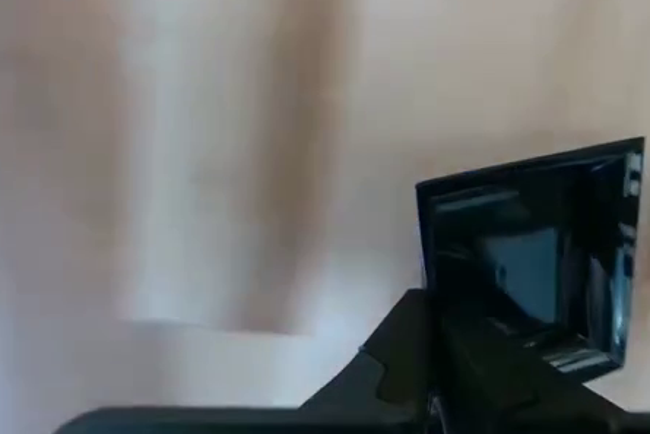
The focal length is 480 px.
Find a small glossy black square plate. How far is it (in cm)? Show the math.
Position in the image: (536, 260)
Opposite edges: (425, 279), (632, 256)
Apparent size = √((632 - 425)² + (279 - 256)²) = 208 px
Physical size ≈ 5.2 cm
Distance from the camera = focal length · physical size / apparent size = 480 · 5.2 / 208 = 12.0 cm
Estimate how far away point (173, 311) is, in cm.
12.1
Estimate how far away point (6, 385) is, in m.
0.12
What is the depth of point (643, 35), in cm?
11.6
